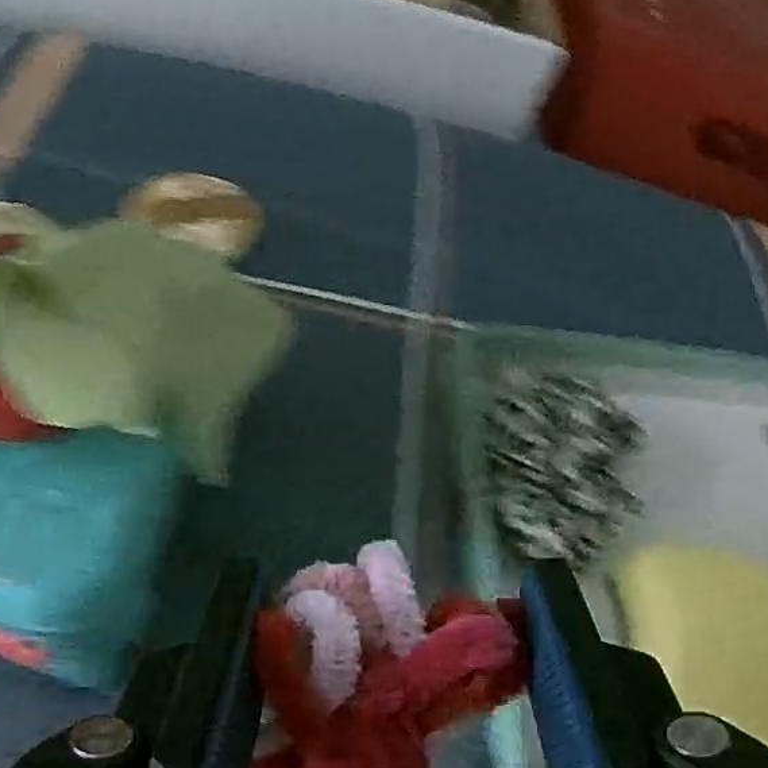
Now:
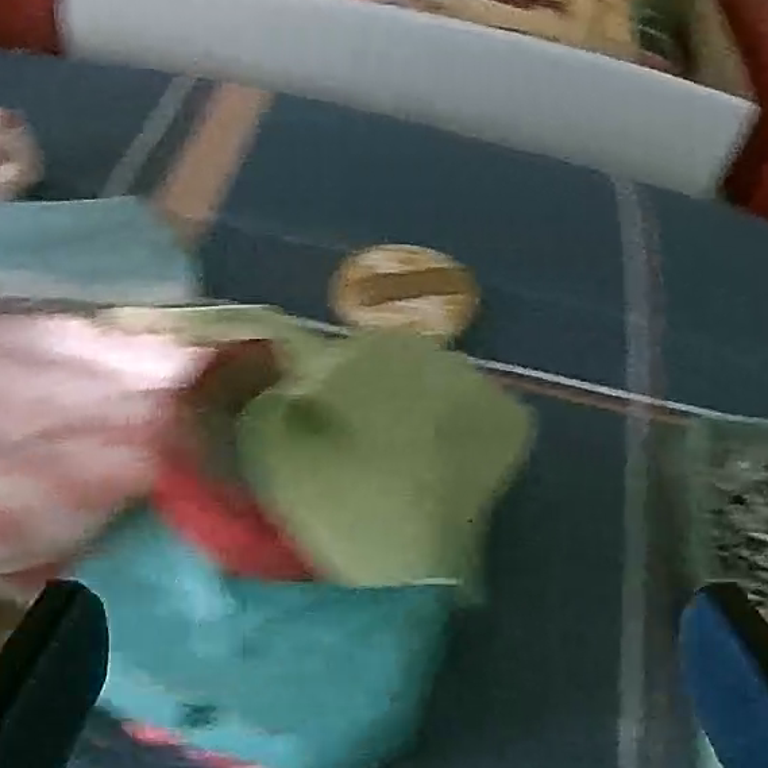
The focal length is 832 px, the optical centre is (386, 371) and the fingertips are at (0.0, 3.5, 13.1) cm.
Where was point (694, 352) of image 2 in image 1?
[484, 279]
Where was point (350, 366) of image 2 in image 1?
[80, 248]
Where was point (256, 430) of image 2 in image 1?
out of view
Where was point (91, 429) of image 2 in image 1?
out of view
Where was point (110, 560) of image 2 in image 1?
out of view
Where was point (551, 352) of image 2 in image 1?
[331, 274]
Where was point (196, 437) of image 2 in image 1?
out of view
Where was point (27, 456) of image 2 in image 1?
out of view
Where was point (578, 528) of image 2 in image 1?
[347, 431]
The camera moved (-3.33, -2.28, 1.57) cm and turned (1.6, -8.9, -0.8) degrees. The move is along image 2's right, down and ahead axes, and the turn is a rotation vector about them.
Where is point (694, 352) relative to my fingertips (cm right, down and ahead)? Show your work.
Same point in image 1: (484, 279)
Lens distortion: too large to triangulate
Estimated depth ~ 34.5 cm
Right of the camera ~ 13.4 cm
Down from the camera ~ -0.8 cm
From the fingertips = (right, down, depth) - fingertips = (13.4, -0.8, 34.5) - (0.0, 3.5, 13.1) = (13.4, -4.3, 21.4) cm
Is that point where the fingertips would close? no
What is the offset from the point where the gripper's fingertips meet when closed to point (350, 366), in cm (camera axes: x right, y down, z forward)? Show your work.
Same point in image 1: (80, 248)
Lens distortion: too large to triangulate
Estimated depth ~ 17.4 cm
Right of the camera = (x - centre x) * depth / focal length = (350 - 386) * 17.4 / 832 = -0.8 cm
Down from the camera = (y - centre y) * depth / focal length = (366 - 371) * 17.4 / 832 = -0.1 cm
From the fingertips = (right, down, depth) - fingertips = (-0.8, -0.1, 17.4) - (0.0, 3.5, 13.1) = (-0.8, -3.6, 4.3) cm
Is that point where the fingertips would close? no
